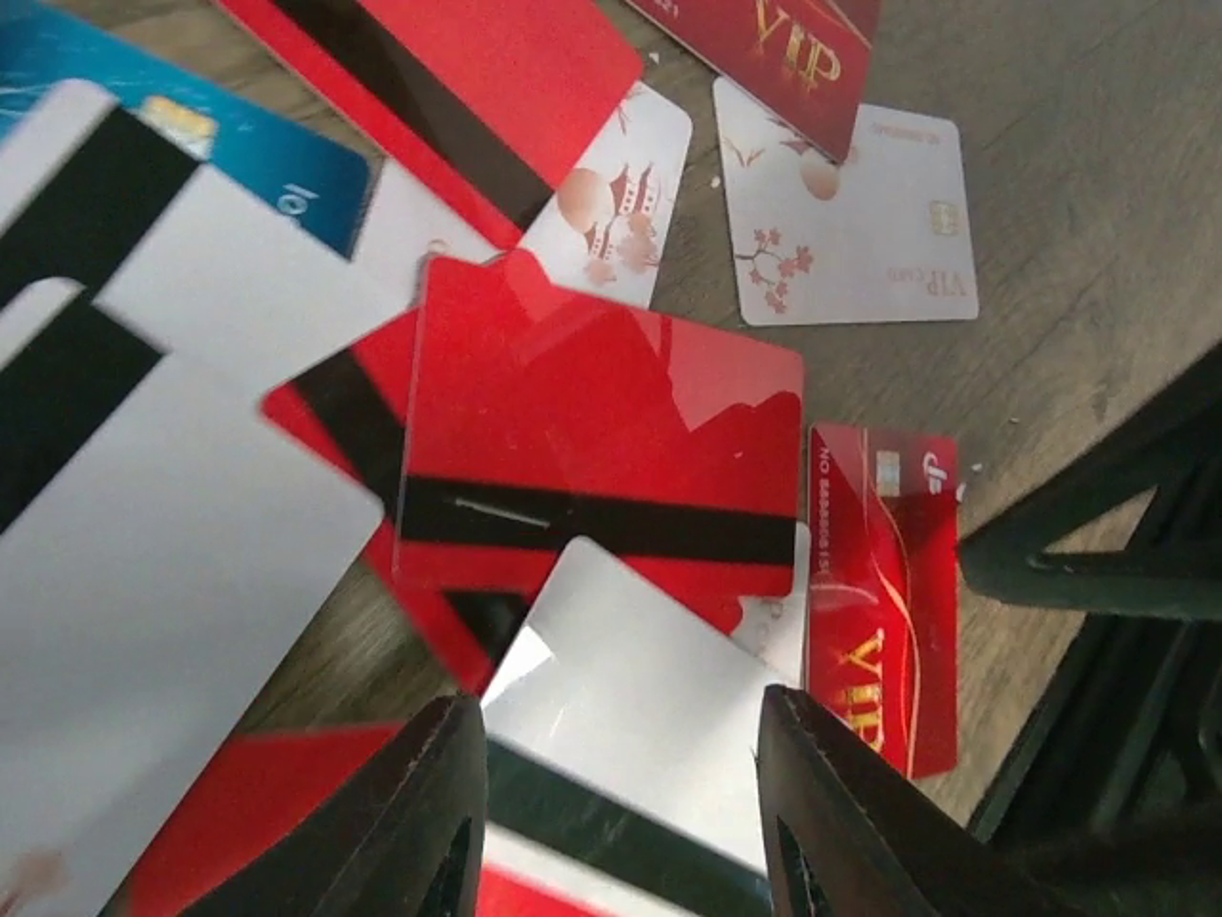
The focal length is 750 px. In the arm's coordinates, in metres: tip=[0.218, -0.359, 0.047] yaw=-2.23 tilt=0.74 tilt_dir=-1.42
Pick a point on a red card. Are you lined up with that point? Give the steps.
Red card: pixel (485, 94)
Where the gripper would land if it went straight down: (508, 687)
Gap right in the image: about -0.005 m
Gap up in the image: about 0.103 m
Image right, in the arm's axes = (cos(yaw), sin(yaw)) = (cos(-2.23), sin(-2.23)) = (-0.612, -0.790)
Image up, in the arm's axes = (-sin(yaw), cos(yaw)) = (0.790, -0.612)
Move = gap right * image right + gap up * image up = -0.005 * (-0.612, -0.790) + 0.103 * (0.790, -0.612) = (0.084, -0.059) m
Goal = tip + move = (0.218, -0.359) + (0.084, -0.059) = (0.302, -0.418) m
Length of the move = sqrt(0.084^2 + (-0.059)^2) = 0.103 m
Lined up (within 0.02 m)? 0.103 >= 0.02, so no
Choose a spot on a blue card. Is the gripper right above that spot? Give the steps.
Blue card: pixel (316, 180)
Where the gripper would land if it went straight down: (508, 687)
Gap right in the image: about -0.033 m
Gap up in the image: about 0.080 m
Image right, in the arm's axes = (cos(yaw), sin(yaw)) = (cos(-2.23), sin(-2.23)) = (-0.612, -0.790)
Image up, in the arm's axes = (-sin(yaw), cos(yaw)) = (0.790, -0.612)
Move = gap right * image right + gap up * image up = -0.033 * (-0.612, -0.790) + 0.080 * (0.790, -0.612) = (0.083, -0.023) m
Goal = tip + move = (0.218, -0.359) + (0.083, -0.023) = (0.301, -0.382) m
Length of the move = sqrt(0.083^2 + (-0.023)^2) = 0.086 m
Lined up (within 0.02 m)? 0.086 >= 0.02, so no
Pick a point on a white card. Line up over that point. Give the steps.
White card: pixel (596, 237)
Where the gripper would land if it went straight down: (508, 687)
Gap right in the image: about 0.017 m
Gap up in the image: about 0.081 m
Image right, in the arm's axes = (cos(yaw), sin(yaw)) = (cos(-2.23), sin(-2.23)) = (-0.612, -0.790)
Image up, in the arm's axes = (-sin(yaw), cos(yaw)) = (0.790, -0.612)
Move = gap right * image right + gap up * image up = 0.017 * (-0.612, -0.790) + 0.081 * (0.790, -0.612) = (0.054, -0.063) m
Goal = tip + move = (0.218, -0.359) + (0.054, -0.063) = (0.272, -0.422) m
Length of the move = sqrt(0.054^2 + (-0.063)^2) = 0.083 m
Lined up before the move (within 0.02 m)? 0.083 >= 0.02, so no
